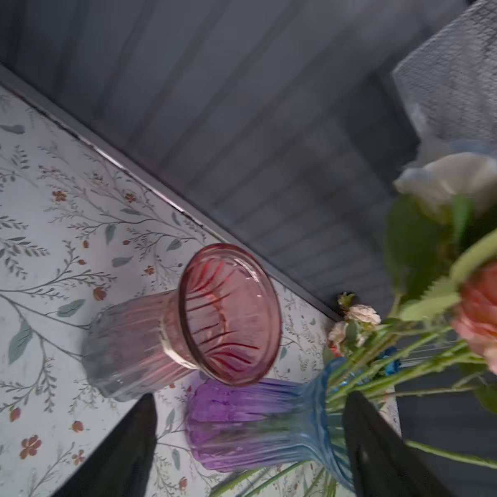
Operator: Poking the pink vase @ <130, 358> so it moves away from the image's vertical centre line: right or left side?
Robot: right
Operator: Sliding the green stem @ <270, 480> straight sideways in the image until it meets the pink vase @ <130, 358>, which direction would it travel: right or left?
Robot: left
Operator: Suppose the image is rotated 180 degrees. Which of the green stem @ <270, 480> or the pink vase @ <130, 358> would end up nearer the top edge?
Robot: the green stem
